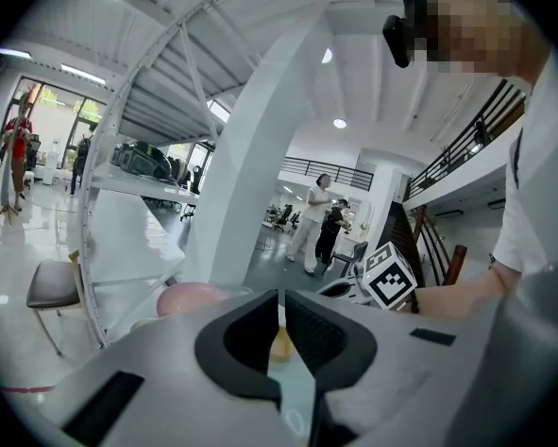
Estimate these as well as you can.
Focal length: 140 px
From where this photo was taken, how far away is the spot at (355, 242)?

The z-distance from the camera to the spot at (355, 242) is 2.38 meters.

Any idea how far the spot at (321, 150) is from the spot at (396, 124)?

The distance of the spot at (321, 150) from the spot at (396, 124) is about 3.38 meters.

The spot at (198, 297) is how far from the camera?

The photo places the spot at (198, 297) at a depth of 0.45 meters.

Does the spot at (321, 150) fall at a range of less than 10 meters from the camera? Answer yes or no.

Yes

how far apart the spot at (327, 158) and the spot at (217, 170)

The vector from the spot at (327, 158) to the spot at (217, 170) has a length of 6.11 meters.

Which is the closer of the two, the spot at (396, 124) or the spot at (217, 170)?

Of the spot at (217, 170) and the spot at (396, 124), the one nearer the lens is the spot at (217, 170).

